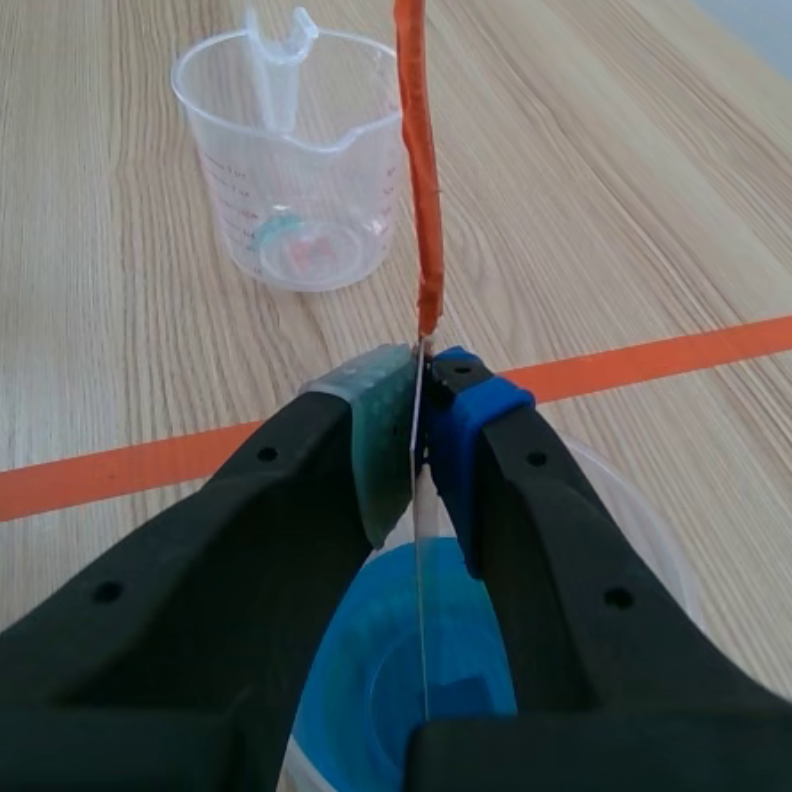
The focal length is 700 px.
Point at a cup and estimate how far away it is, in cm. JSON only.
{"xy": [299, 155], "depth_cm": 23.9}
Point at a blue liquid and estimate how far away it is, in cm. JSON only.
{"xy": [396, 687], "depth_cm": 18.1}
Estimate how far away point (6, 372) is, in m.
0.265
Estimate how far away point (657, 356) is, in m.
0.317
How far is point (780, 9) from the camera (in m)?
0.879
